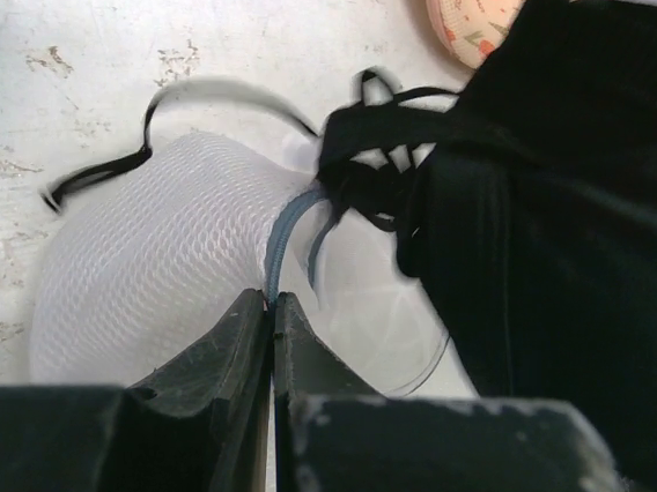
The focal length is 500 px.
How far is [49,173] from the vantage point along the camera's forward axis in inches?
9.03

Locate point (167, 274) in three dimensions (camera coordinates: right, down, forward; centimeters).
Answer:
(-7.7, 1.4, 23.4)

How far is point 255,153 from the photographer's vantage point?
12.03 inches

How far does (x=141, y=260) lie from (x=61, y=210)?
0.154 feet

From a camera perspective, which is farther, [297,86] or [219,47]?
[297,86]

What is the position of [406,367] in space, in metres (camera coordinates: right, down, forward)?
(0.058, 0.092, 0.381)

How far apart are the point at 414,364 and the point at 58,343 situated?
0.257 meters

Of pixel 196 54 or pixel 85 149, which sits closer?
pixel 85 149

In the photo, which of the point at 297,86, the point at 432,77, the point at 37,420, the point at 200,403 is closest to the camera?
the point at 37,420

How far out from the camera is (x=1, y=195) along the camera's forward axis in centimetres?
21.5

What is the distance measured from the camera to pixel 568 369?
128 mm

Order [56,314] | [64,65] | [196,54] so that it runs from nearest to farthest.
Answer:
1. [56,314]
2. [64,65]
3. [196,54]

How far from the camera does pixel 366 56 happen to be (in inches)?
15.50

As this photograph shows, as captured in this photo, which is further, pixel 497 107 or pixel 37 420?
pixel 497 107

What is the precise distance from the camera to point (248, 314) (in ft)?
0.388

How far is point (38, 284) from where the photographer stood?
221 mm

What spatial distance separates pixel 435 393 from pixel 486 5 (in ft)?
1.113

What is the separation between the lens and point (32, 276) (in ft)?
0.724

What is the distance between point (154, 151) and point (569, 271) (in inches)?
8.54

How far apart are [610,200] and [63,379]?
8.57 inches

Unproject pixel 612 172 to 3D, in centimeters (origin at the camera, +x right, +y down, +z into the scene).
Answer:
(6.7, -1.7, 12.4)

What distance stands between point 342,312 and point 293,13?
0.211 metres

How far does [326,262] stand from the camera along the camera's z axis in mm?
336
